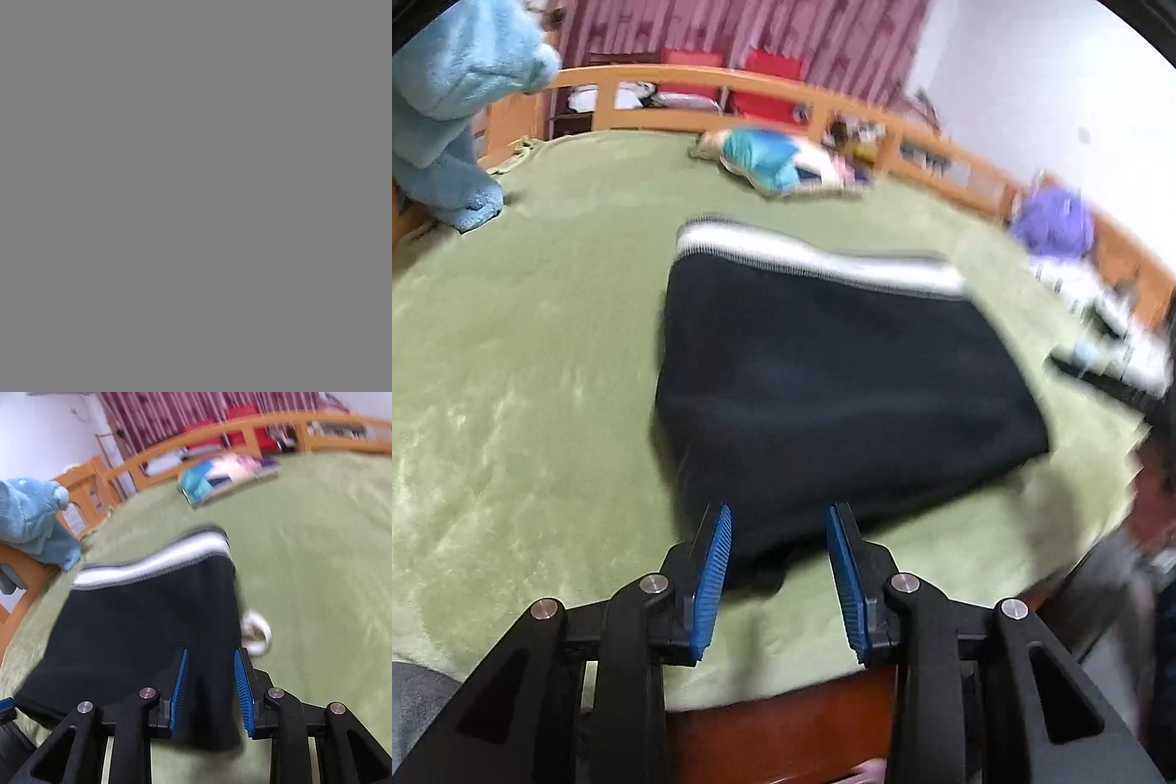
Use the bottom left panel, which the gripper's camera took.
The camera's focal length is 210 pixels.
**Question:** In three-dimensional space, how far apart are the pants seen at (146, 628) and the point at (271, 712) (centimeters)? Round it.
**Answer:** Approximately 19 cm.

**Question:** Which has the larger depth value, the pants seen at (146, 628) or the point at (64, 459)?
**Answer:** The point at (64, 459).

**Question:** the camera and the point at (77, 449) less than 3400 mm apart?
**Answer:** Yes.

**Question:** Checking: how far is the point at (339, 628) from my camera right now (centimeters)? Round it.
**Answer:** Approximately 18 cm.

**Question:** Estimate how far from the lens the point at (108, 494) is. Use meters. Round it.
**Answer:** Approximately 1.11 m.

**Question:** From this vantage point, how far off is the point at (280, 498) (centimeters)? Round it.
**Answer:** Approximately 48 cm.

